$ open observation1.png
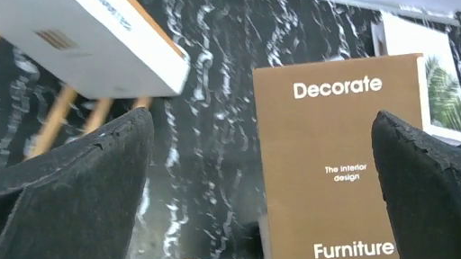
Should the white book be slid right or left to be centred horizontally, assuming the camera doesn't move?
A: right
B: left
A
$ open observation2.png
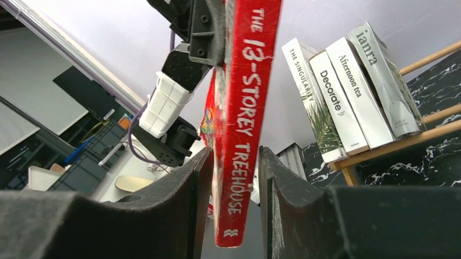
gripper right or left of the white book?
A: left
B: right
A
